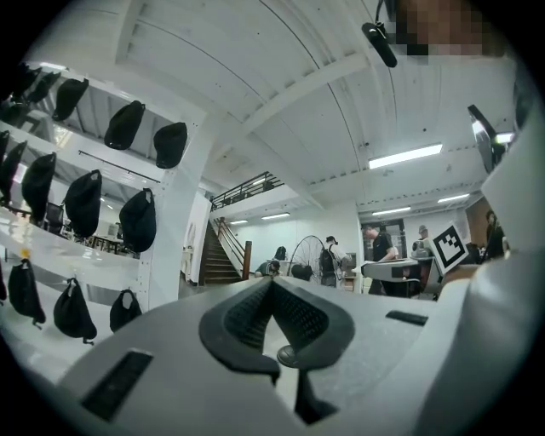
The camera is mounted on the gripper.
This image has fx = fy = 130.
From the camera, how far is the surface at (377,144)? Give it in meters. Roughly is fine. 1.60 m.
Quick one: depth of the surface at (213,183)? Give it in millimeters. 7486 mm.
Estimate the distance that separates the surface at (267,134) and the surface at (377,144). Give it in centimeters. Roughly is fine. 184 cm.
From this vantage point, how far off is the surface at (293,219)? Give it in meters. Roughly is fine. 4.73 m.
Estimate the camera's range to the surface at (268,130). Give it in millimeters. 1730 mm.
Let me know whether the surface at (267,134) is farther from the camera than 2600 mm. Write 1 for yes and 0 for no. 0
